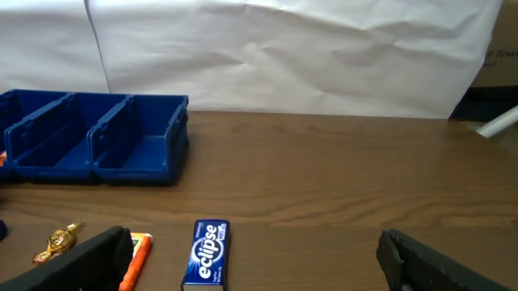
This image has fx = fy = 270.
If the blue pack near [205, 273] moves right, does it get farther from the gripper? Reply YES or NO.

NO

In terms of the image's left and right, which way does the gold candy go to reach the blue pack?

right

